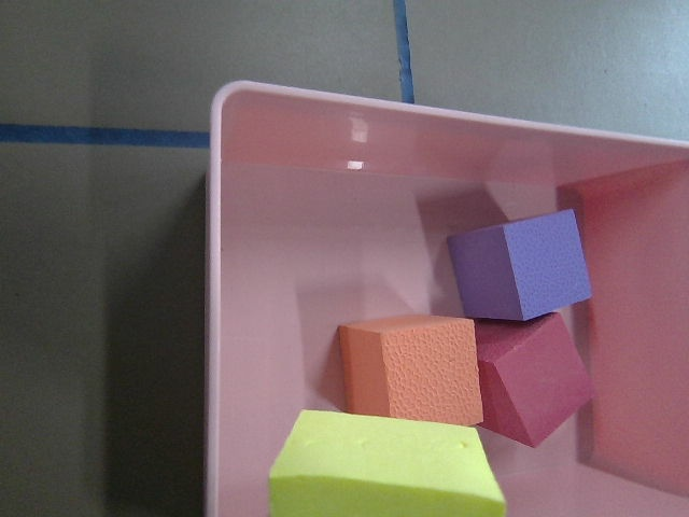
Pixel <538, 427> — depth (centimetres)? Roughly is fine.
Estimated at 31 centimetres.
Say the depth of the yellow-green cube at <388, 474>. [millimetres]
Around 119 millimetres.
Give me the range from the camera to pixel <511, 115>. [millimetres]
Roughly 388 millimetres.
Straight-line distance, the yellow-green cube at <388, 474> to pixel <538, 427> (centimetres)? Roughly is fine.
Just about 22 centimetres.
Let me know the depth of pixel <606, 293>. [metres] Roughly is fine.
I'd say 0.39 metres.
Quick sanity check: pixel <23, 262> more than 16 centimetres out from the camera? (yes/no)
yes
